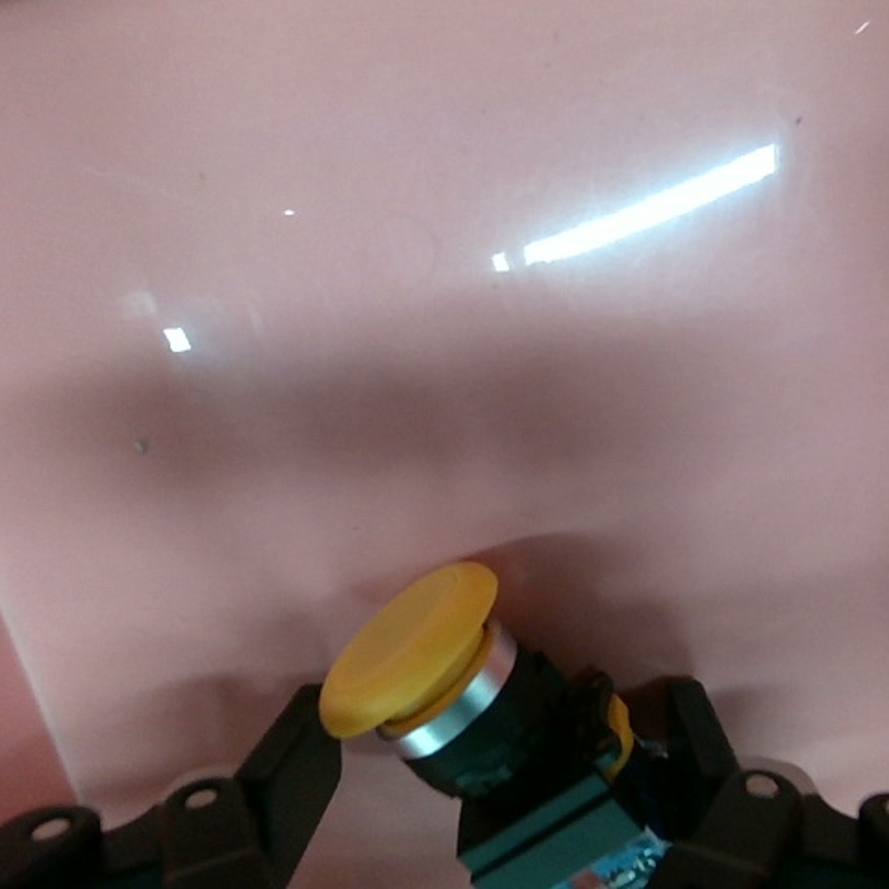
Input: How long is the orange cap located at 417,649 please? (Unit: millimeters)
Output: It comes to about 40 millimeters.
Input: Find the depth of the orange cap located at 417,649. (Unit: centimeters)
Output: 12.4 centimeters, roughly.
